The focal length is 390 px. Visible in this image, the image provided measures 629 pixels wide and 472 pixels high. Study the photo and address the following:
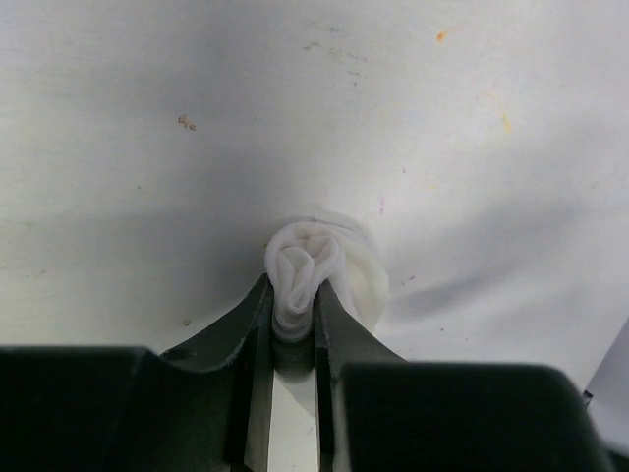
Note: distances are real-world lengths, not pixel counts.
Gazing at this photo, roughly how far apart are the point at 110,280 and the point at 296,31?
10.1 cm

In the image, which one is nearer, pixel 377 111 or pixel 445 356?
pixel 377 111

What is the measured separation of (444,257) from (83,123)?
18.8 centimetres

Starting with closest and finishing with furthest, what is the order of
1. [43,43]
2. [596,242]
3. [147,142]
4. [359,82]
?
[43,43]
[147,142]
[359,82]
[596,242]

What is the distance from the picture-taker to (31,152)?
0.101 m

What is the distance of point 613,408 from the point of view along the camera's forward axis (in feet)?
1.905

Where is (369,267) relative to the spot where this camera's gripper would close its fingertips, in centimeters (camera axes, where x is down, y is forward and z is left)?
(-0.3, 3.9, -3.3)

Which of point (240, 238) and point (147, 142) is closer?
point (147, 142)

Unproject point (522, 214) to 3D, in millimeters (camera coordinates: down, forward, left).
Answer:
(-15, 249, -137)

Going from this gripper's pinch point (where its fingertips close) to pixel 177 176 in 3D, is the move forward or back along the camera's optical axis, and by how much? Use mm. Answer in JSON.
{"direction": "back", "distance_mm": 26}

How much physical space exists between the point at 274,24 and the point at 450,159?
11.0 centimetres

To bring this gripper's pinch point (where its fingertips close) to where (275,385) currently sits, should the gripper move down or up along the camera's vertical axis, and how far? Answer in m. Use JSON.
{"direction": "down", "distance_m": 0.057}

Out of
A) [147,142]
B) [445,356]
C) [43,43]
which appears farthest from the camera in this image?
[445,356]

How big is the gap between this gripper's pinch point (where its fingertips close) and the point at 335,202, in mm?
39

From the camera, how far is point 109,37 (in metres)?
0.099

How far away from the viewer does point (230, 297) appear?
155mm

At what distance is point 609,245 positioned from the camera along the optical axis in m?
0.363

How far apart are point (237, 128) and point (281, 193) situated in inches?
1.20

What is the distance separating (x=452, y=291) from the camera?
0.244 meters

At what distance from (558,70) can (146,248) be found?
222 mm

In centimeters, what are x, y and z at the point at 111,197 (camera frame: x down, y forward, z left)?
(-1.2, 11.5, 6.1)

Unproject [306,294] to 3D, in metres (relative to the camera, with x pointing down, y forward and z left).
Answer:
(0.019, 0.130, 0.002)

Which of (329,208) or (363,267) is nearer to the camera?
(329,208)

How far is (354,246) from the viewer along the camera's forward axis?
178 mm

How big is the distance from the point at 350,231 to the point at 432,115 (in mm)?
63

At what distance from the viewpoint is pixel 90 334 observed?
0.429 feet

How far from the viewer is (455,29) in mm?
156
